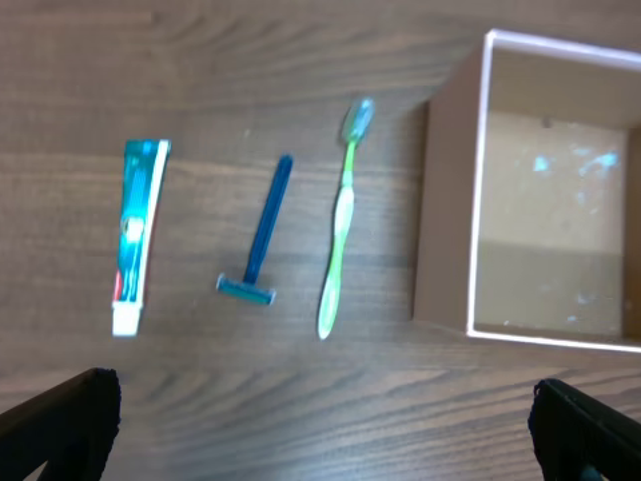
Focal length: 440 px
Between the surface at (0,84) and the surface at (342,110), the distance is 0.26 m.
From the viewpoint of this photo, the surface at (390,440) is 0.33 m away.
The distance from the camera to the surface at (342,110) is 0.36 m.
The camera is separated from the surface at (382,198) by 0.35 m.
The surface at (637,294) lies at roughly 0.35 m from the camera.
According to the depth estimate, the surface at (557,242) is 0.36 m from the camera.
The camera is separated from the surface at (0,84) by 0.33 m.
